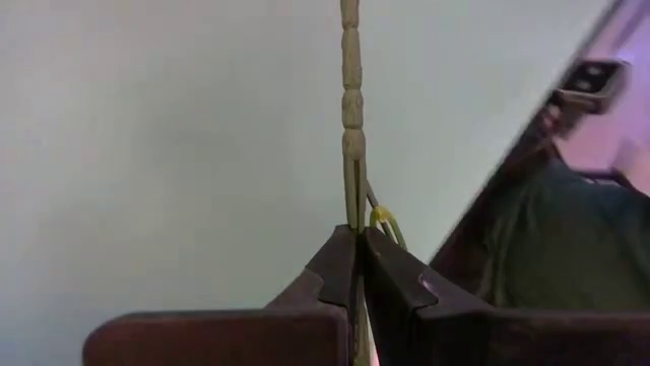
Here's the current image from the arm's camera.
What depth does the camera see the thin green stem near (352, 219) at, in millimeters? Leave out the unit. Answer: 106
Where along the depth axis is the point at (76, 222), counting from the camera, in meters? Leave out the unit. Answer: 0.16
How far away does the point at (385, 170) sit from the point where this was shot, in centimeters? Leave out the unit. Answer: 27
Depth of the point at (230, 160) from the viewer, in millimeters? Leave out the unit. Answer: 196
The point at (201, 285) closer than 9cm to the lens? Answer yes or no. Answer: No
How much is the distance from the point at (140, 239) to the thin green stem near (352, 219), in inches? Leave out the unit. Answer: 5
